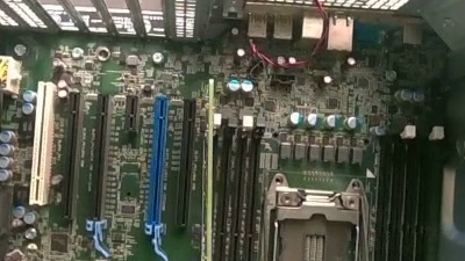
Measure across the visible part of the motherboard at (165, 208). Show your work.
Real size ~ 30.3 cm
Edges: (14, 208), (436, 208)
Size in pixels = 436 - 14 = 422 px
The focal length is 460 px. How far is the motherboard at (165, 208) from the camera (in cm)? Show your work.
Depth = focal length * real size / size in pixels = 460 * 30.3 / 422 = 33.0 cm
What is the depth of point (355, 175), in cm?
33.1
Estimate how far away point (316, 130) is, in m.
0.331
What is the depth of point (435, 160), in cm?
33.1
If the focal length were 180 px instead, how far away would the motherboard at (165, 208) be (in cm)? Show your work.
Depth = focal length * real size / size in pixels = 180 * 30.3 / 422 = 12.9 cm
